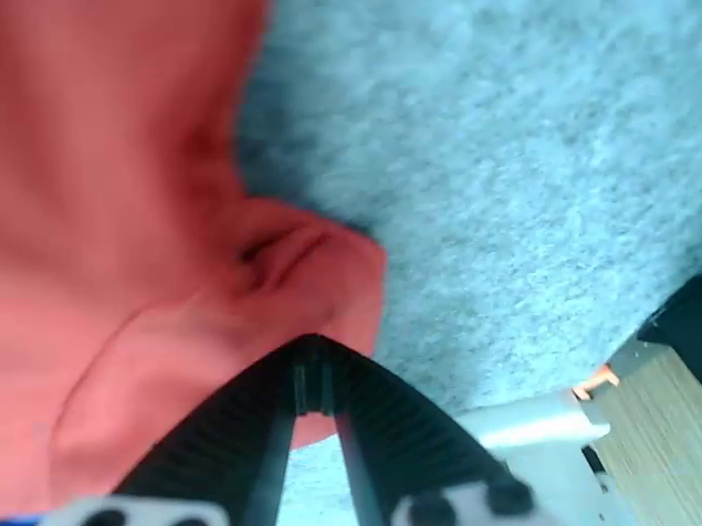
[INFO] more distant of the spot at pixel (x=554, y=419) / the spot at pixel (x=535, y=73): The spot at pixel (x=554, y=419)
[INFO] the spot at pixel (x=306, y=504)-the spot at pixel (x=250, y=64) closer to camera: The spot at pixel (x=250, y=64)
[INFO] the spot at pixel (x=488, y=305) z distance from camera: 6.2 inches
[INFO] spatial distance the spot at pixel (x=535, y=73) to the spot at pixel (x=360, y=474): 3.2 inches
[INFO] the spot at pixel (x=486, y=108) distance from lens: 4.0 inches
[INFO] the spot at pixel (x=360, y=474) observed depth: 3.5 inches
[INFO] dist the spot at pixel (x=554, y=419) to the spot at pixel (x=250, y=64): 7.3 inches
